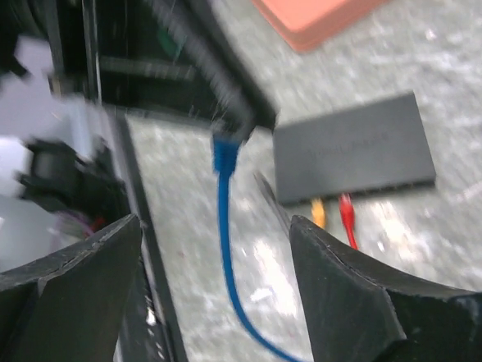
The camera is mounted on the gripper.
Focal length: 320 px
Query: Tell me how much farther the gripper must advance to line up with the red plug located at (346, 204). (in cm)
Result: Approx. 11.8 cm
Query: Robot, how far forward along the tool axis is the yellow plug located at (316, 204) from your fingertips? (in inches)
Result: Approx. 5.0 in
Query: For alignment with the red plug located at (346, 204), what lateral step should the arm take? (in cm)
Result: Right by 13.1 cm
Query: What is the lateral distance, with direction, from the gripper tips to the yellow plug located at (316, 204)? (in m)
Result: Right by 0.104 m
